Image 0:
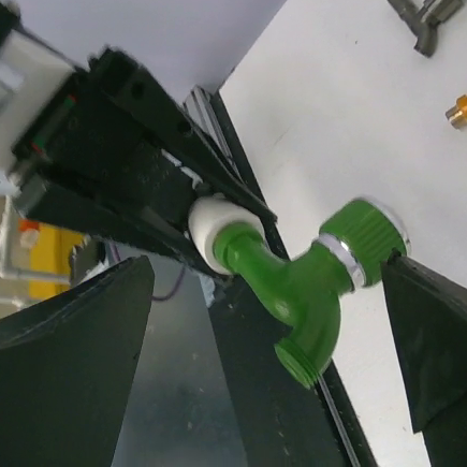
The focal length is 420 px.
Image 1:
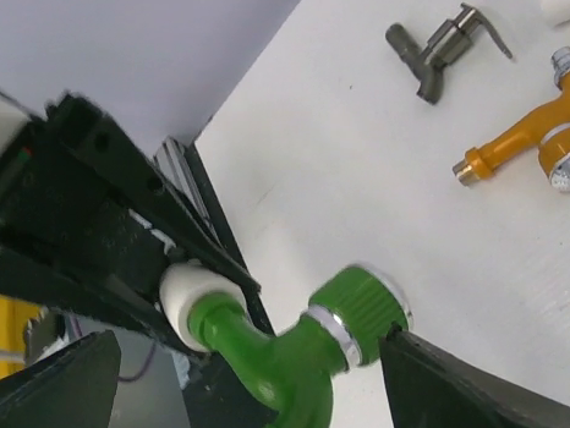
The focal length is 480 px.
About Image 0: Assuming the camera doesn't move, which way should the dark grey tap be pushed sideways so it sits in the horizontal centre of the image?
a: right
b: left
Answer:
b: left
